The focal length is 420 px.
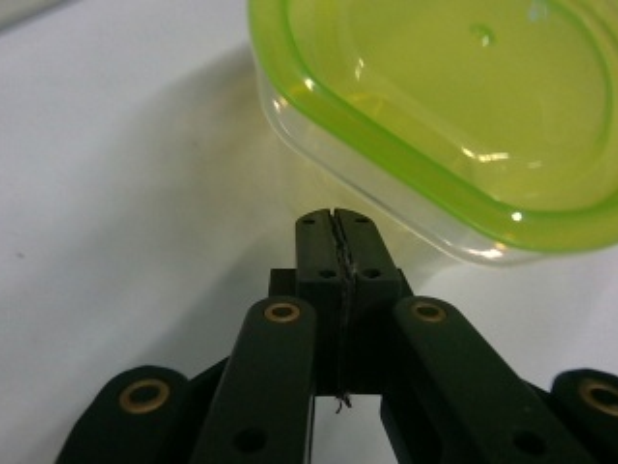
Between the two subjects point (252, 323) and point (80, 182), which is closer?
point (252, 323)

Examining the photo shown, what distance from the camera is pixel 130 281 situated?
11.0cm

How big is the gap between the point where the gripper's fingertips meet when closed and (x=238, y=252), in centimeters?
2.7

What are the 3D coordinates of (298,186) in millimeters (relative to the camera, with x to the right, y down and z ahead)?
(-3, -14, 126)

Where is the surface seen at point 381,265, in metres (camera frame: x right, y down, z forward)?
(0.014, 0.007, 0.085)

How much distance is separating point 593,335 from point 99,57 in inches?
7.34

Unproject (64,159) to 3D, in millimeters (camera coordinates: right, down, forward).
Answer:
(-73, -22, 120)

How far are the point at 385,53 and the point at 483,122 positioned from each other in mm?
48

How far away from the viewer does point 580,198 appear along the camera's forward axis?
0.159 m

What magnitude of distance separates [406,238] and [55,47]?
0.433 feet

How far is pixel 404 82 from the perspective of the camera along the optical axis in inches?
6.53

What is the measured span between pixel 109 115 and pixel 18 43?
4.1 cm

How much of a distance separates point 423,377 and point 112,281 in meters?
0.084

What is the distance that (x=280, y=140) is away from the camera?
0.443ft

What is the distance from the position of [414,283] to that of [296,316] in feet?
0.190

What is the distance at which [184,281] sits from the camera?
0.373 feet

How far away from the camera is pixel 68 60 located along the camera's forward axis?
13.5cm

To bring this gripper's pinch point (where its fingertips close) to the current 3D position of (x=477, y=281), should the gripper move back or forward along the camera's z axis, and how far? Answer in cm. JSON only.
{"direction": "forward", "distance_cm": 2.3}

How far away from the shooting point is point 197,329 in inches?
4.31

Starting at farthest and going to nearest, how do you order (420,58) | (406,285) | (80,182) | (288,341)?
(420,58)
(80,182)
(406,285)
(288,341)

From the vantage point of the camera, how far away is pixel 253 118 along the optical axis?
0.141 meters

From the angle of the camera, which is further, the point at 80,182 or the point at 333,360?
the point at 80,182

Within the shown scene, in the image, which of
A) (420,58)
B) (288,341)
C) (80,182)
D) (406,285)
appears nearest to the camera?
(288,341)

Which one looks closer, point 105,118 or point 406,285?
point 406,285

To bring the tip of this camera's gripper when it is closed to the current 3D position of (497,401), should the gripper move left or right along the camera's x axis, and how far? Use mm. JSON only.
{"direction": "right", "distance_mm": 19}

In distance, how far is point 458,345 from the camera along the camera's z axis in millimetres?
66

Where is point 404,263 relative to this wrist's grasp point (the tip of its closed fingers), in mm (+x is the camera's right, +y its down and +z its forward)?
(22, 3, 11)
